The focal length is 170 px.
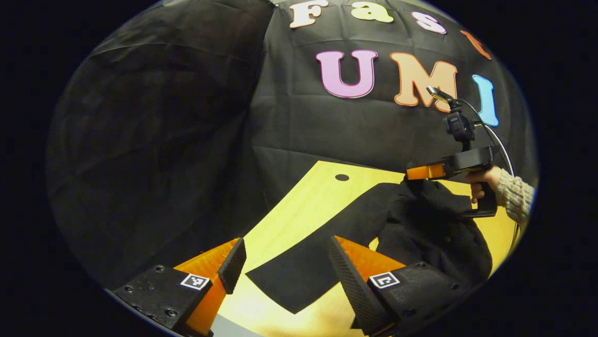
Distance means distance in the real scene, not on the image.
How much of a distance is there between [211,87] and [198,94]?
0.075 m

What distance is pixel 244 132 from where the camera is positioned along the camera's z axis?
0.772 meters

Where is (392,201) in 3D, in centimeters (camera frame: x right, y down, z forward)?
(24.7, 9.8, 37.5)

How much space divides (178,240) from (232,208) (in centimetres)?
35.2

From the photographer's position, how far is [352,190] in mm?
493

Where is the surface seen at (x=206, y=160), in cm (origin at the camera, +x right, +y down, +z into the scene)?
(-35.3, -3.4, 56.2)

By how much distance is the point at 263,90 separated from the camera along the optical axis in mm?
800

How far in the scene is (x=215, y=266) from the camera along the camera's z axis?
0.078 metres

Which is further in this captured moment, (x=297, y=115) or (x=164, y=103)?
(x=297, y=115)

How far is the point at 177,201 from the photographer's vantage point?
0.434 meters

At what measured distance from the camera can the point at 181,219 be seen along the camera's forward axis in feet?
1.465

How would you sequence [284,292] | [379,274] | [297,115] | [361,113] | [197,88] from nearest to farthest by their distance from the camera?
[379,274], [284,292], [197,88], [361,113], [297,115]

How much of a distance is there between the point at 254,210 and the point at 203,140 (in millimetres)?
600

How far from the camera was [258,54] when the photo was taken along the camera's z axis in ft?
2.251

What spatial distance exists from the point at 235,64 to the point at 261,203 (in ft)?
3.039

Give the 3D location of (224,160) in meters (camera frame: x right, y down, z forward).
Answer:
(-0.323, -0.041, 0.662)

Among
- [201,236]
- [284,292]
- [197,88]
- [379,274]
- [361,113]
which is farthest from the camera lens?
[361,113]

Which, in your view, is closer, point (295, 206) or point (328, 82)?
point (295, 206)

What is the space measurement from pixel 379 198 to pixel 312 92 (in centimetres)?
62.7

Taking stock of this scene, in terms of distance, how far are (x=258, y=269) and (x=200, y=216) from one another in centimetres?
43.4

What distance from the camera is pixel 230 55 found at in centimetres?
51.9

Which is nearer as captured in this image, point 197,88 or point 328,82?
point 197,88

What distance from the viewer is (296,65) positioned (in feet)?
2.328
